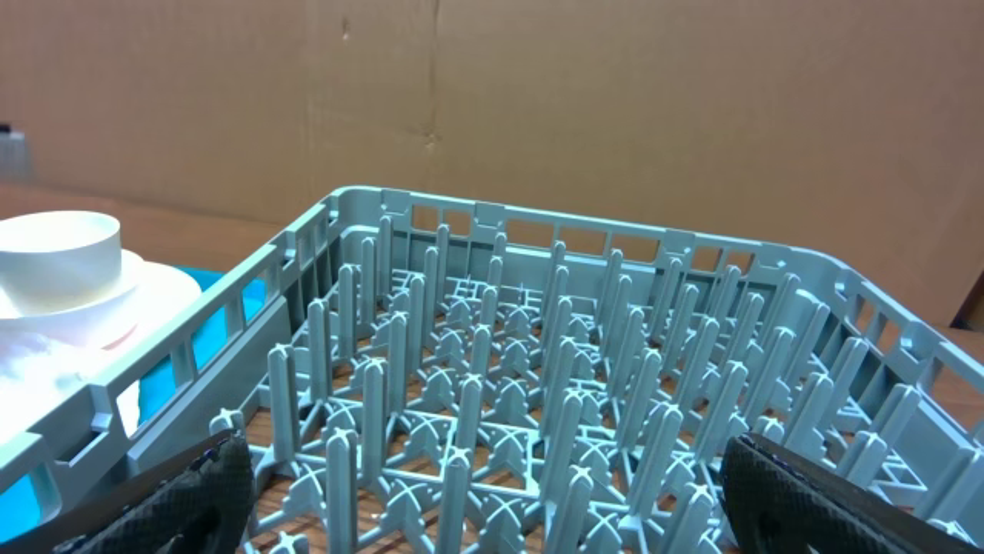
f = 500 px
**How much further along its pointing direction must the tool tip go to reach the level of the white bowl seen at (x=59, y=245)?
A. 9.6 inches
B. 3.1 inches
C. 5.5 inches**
A

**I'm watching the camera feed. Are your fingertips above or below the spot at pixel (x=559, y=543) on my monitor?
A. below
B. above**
B

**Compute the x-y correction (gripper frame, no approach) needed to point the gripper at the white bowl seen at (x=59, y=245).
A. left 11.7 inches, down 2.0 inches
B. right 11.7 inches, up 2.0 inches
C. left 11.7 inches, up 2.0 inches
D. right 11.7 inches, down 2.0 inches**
A

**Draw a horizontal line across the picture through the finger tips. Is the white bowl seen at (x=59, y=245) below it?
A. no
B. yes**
A

